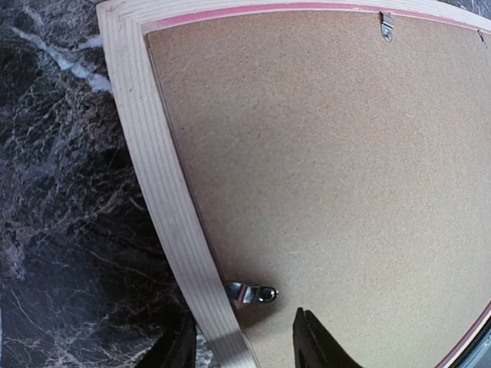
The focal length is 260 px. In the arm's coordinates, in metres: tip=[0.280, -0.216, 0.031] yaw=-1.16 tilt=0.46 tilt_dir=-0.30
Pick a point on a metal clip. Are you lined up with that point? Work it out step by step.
Metal clip: at (387, 22)
Where the gripper would land: (241, 318)
Error right in the image ≈ 0.097 m
Error up in the image ≈ 0.147 m
Image right, in the arm's axes = (cos(yaw), sin(yaw)) = (cos(-1.16), sin(-1.16)) = (0.399, -0.917)
Image up, in the arm's axes = (-sin(yaw), cos(yaw)) = (0.917, 0.399)
Move = error right * image right + error up * image up = 0.097 * (0.399, -0.917) + 0.147 * (0.917, 0.399) = (0.174, -0.030) m
New position = tip + move = (0.280, -0.216) + (0.174, -0.030) = (0.454, -0.246) m
Distance to move = sqrt(0.174^2 + (-0.030)^2) = 0.177 m
Lined up (within 0.02 m)? 0.177 >= 0.02, so no
